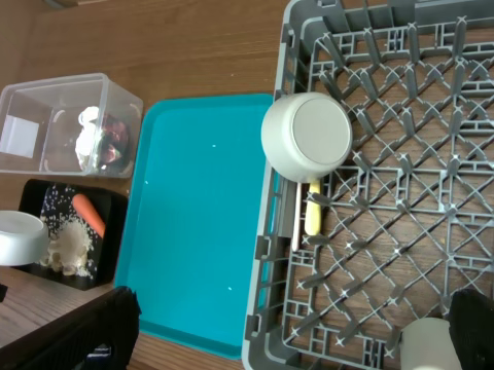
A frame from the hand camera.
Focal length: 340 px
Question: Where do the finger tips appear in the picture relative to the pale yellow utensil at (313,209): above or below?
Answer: below

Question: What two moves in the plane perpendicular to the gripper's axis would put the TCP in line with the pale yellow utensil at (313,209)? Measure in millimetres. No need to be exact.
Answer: right by 24; down by 147

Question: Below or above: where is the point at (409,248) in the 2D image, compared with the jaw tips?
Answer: above

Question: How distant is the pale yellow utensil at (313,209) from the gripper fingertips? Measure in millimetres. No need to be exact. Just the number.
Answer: 356

